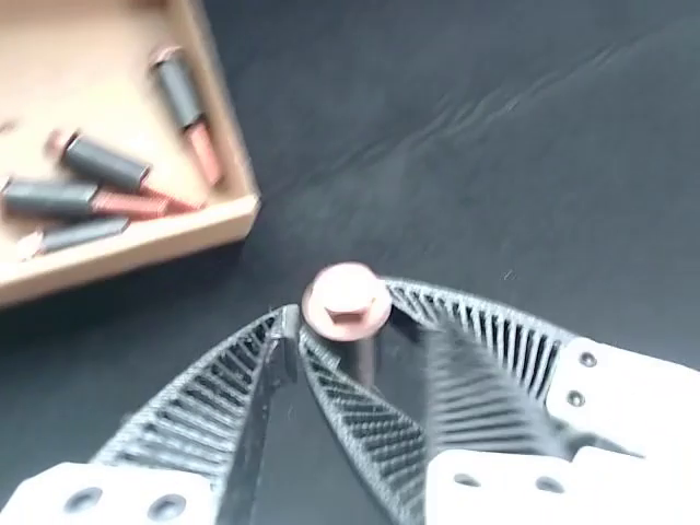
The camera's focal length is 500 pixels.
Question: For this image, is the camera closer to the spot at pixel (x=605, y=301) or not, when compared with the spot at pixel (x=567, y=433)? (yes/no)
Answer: No.

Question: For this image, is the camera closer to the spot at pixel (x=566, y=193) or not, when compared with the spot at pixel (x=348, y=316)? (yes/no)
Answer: No.

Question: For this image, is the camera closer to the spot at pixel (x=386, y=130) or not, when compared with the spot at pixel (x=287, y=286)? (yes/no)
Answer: No.

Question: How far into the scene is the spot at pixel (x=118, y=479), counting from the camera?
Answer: 3.0 in.

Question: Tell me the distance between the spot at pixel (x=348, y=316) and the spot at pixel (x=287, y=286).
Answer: 5.3 in.

